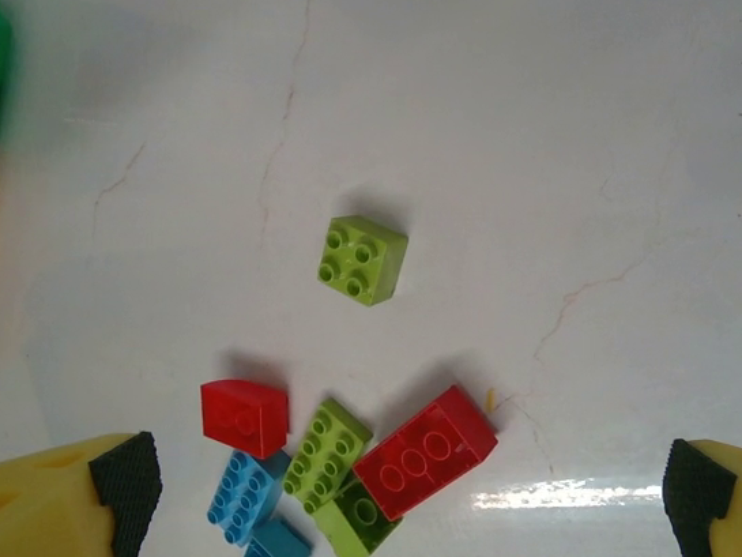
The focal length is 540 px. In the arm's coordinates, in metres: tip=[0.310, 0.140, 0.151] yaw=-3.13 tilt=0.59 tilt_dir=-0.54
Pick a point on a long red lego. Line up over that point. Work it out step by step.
Long red lego: pixel (448, 437)
Spot straight below the gripper: (583, 307)
Gap right in the image ≈ -0.049 m
Gap up in the image ≈ -0.059 m
Image right, in the arm's axes = (cos(yaw), sin(yaw)) = (cos(-3.13), sin(-3.13)) = (-1.000, -0.012)
Image up, in the arm's axes = (-sin(yaw), cos(yaw)) = (0.012, -1.000)
Move = gap right · image right + gap up · image up = -0.049 · (-1.000, -0.012) + (-0.059) · (0.012, -1.000) = (0.048, 0.060) m
Goal = tip + move = (0.310, 0.140) + (0.048, 0.060) = (0.358, 0.200) m
Distance to move = √(0.048² + 0.060²) = 0.077 m
Lined up already (within 0.02 m)? 0.077 ≥ 0.02, so no
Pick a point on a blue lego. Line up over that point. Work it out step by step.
Blue lego: pixel (278, 553)
Spot straight below the gripper: (583, 307)
Gap right in the image ≈ -0.154 m
Gap up in the image ≈ -0.158 m
Image right, in the arm's axes = (cos(yaw), sin(yaw)) = (cos(-3.13), sin(-3.13)) = (-1.000, -0.012)
Image up, in the arm's axes = (-sin(yaw), cos(yaw)) = (0.012, -1.000)
Move = gap right · image right + gap up · image up = -0.154 · (-1.000, -0.012) + (-0.158) · (0.012, -1.000) = (0.152, 0.160) m
Goal = tip + move = (0.310, 0.140) + (0.152, 0.160) = (0.462, 0.300) m
Distance to move = √(0.152² + 0.160²) = 0.221 m
Lined up already (within 0.02 m)? 0.221 ≥ 0.02, so no
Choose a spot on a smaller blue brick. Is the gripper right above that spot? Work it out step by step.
Smaller blue brick: pixel (251, 485)
Spot straight below the gripper: (583, 307)
Gap right in the image ≈ -0.169 m
Gap up in the image ≈ -0.119 m
Image right, in the arm's axes = (cos(yaw), sin(yaw)) = (cos(-3.13), sin(-3.13)) = (-1.000, -0.012)
Image up, in the arm's axes = (-sin(yaw), cos(yaw)) = (0.012, -1.000)
Move = gap right · image right + gap up · image up = -0.169 · (-1.000, -0.012) + (-0.119) · (0.012, -1.000) = (0.168, 0.121) m
Goal = tip + move = (0.310, 0.140) + (0.168, 0.121) = (0.478, 0.261) m
Distance to move = √(0.168² + 0.121²) = 0.207 m
Lined up (within 0.02 m)? 0.207 ≥ 0.02, so no
